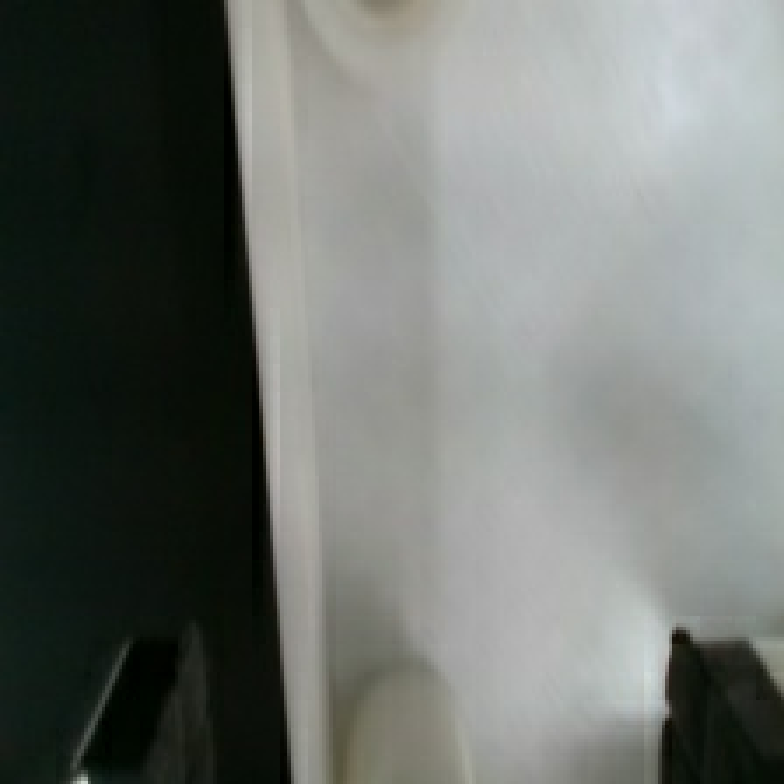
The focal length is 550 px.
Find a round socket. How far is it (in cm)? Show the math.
Location: (393, 719)
Edge pixels: (351, 726), (456, 726)
Apparent size = 456 − 351 = 105 px
Physical size ≈ 2.8 cm
Depth = focal length × physical size / apparent size = 550 × 2.8 / 105 = 14.7 cm
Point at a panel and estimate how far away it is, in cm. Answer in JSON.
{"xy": [526, 386], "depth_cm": 13.5}
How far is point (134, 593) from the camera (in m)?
0.139
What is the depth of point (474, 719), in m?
0.153
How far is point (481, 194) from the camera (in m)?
0.125
